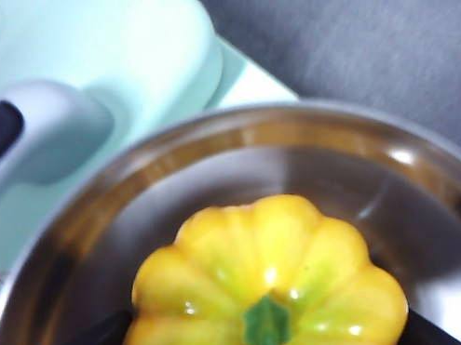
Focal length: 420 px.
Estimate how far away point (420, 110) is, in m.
0.255
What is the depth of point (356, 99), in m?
0.255
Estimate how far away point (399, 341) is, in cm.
10.9
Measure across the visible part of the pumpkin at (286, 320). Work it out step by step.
True size: about 6.3 cm
Edges: (134, 320), (405, 320)
Apparent size = 405 - 134 = 271 px
